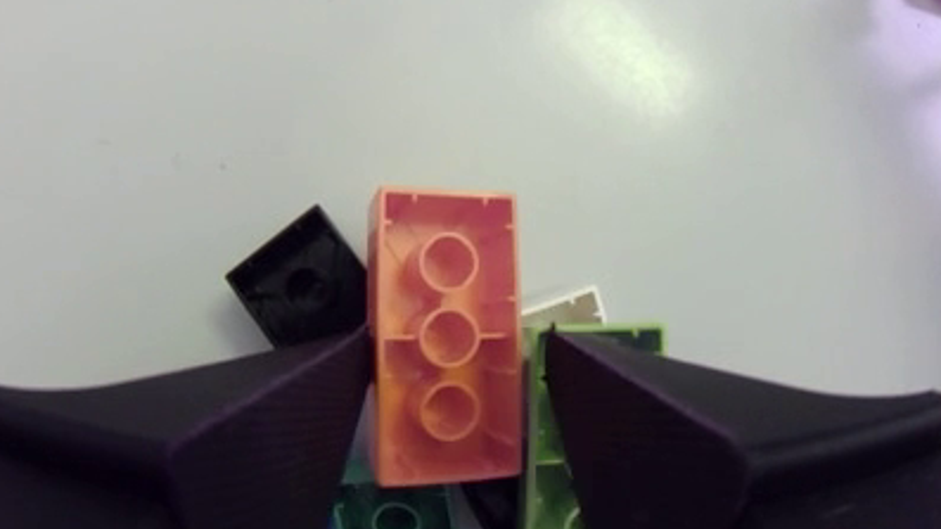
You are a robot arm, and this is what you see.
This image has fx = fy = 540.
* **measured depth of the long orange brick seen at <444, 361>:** 127 mm.
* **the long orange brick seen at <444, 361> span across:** 37 mm.
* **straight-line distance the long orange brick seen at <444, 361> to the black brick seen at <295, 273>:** 43 mm.
